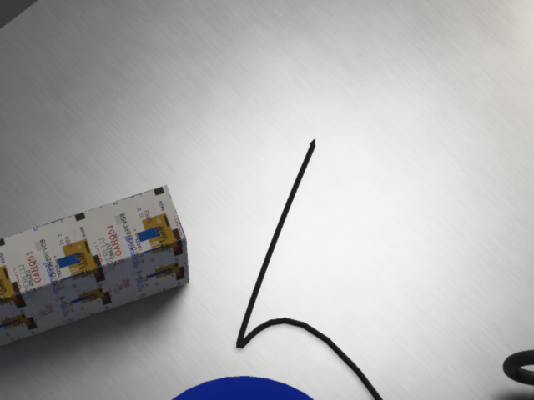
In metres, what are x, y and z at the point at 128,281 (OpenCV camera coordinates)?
(-0.094, 0.055, 0.865)

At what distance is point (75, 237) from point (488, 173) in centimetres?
32.1

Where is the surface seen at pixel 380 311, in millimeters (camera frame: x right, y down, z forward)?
(81, 80, 915)

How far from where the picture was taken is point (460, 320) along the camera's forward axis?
915 mm

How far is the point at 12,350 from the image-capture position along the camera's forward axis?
89.5 centimetres

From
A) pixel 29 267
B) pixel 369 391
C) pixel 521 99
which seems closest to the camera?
pixel 29 267

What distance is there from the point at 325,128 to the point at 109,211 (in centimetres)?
20.7

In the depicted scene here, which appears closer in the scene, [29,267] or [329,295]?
[29,267]

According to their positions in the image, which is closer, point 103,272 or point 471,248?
point 103,272

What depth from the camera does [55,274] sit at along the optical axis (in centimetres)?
81.5

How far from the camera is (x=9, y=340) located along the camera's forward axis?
2.922 feet

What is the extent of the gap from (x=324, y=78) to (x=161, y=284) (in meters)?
0.21

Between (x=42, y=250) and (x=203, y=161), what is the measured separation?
0.570 feet

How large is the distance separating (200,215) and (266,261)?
0.198 ft

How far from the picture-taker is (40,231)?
2.708 feet

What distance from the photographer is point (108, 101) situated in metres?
0.97

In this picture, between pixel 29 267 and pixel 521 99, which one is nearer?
pixel 29 267

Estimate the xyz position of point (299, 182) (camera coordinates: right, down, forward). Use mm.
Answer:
(24, -13, 944)

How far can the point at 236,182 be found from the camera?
946 mm

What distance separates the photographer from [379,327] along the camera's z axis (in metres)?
0.91

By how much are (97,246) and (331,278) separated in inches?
7.35

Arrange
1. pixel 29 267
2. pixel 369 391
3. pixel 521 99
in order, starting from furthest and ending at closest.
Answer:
pixel 521 99
pixel 369 391
pixel 29 267

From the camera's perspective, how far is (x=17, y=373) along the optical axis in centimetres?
88.9
